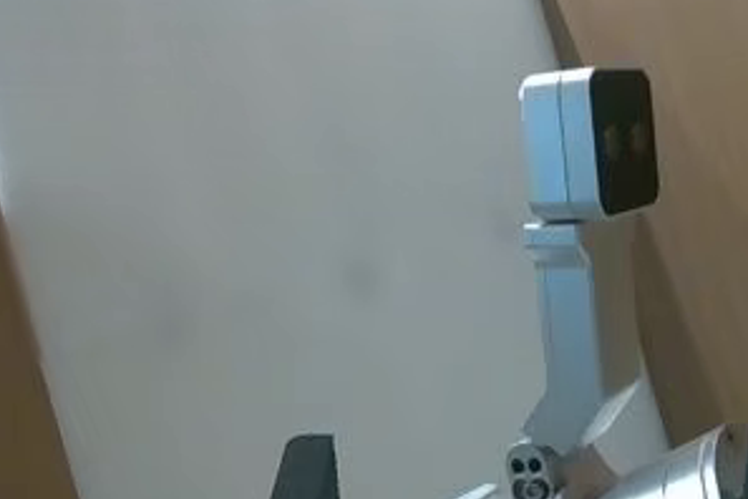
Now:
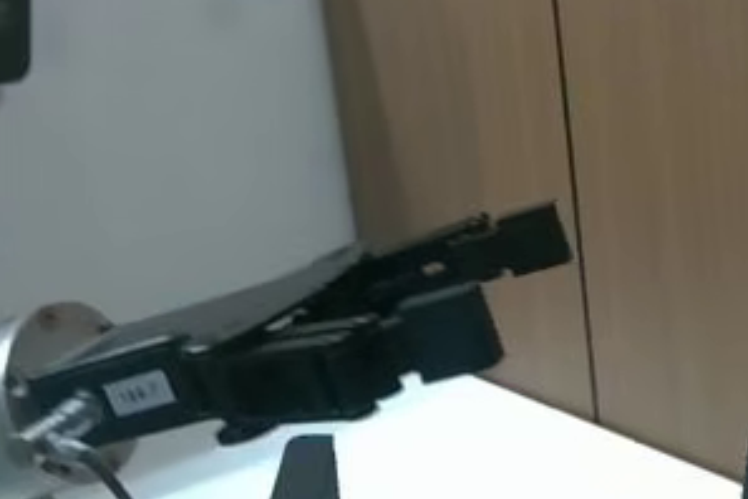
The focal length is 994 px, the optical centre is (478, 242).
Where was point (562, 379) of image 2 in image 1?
out of view
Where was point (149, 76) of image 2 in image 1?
[448, 300]
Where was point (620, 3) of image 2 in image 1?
out of view
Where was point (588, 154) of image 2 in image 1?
out of view
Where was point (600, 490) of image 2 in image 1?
out of view
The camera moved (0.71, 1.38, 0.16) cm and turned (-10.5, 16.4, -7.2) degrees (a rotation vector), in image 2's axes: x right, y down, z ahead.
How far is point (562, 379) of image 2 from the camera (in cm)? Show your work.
In image 1: out of view, so can't triangulate
Estimated depth ~ 78.2 cm
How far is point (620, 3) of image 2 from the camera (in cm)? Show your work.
In image 1: out of view, so can't triangulate
Estimated depth ~ 63.4 cm
